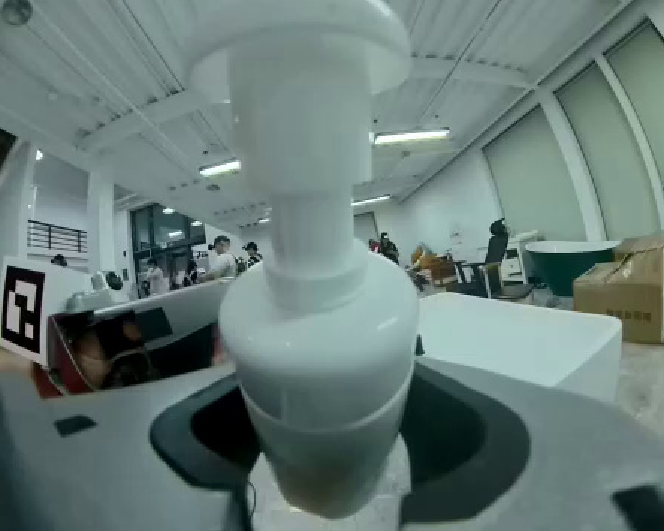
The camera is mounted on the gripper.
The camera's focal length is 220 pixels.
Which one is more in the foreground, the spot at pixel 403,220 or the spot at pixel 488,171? the spot at pixel 488,171
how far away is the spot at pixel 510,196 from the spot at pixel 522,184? 1.1 ft
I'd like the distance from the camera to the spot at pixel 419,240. 19.5 ft
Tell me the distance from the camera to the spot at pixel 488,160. 11.4 ft
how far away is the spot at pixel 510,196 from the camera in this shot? 10.5 ft
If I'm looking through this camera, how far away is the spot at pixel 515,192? 10.1 ft
